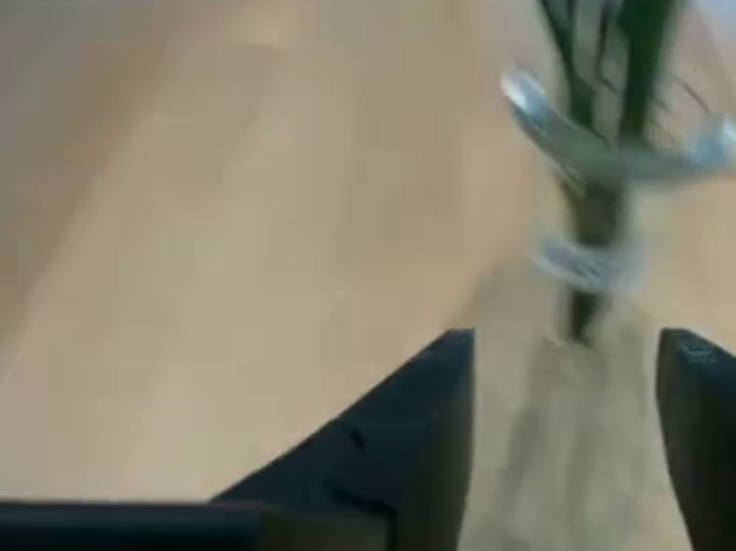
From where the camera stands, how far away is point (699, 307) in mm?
271

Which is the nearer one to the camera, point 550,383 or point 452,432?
point 452,432

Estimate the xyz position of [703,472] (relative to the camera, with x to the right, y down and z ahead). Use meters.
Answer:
(0.039, 0.023, 0.079)

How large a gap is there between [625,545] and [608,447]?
0.105ft

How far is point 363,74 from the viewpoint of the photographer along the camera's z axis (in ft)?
1.20

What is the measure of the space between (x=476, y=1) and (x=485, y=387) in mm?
275

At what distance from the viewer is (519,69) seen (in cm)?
37.7

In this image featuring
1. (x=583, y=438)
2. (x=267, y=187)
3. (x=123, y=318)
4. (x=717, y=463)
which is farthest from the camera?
(x=267, y=187)

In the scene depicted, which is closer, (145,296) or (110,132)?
(145,296)

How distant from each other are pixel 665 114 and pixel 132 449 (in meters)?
0.29

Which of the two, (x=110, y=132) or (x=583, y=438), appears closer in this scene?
(x=583, y=438)

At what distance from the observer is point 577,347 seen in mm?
257

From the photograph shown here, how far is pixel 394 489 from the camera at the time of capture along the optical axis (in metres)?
0.06

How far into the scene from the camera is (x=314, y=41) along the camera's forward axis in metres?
0.39

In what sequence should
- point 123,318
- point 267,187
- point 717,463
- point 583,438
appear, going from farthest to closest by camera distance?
point 267,187 > point 123,318 > point 583,438 > point 717,463

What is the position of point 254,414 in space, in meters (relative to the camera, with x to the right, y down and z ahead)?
(-0.034, 0.043, 0.237)

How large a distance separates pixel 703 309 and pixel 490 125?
0.14m

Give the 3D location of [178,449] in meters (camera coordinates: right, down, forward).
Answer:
(-0.055, 0.052, 0.229)

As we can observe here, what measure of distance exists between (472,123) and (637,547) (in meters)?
0.21

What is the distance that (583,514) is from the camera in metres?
0.22

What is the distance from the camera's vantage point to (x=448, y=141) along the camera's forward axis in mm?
334

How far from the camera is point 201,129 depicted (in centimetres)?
33.0

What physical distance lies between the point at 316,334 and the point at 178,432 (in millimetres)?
54
